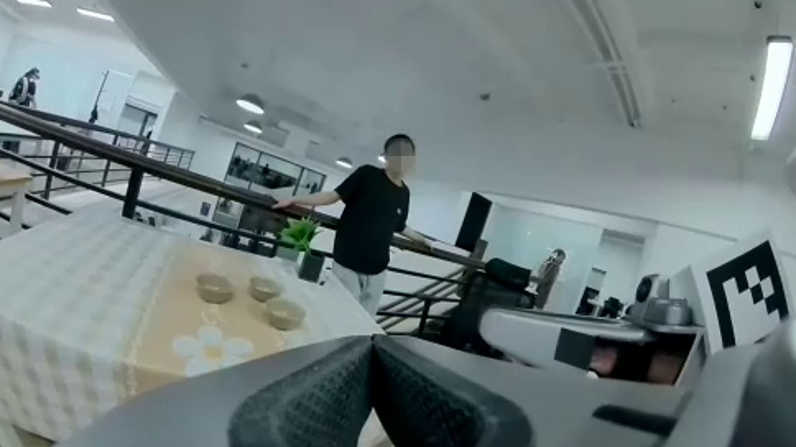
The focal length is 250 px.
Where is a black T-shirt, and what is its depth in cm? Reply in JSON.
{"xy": [377, 206], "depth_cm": 143.0}
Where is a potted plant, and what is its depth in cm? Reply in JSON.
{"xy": [296, 237], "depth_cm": 98.6}
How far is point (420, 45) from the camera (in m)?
2.962
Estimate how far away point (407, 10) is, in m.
2.471
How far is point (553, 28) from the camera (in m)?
1.919
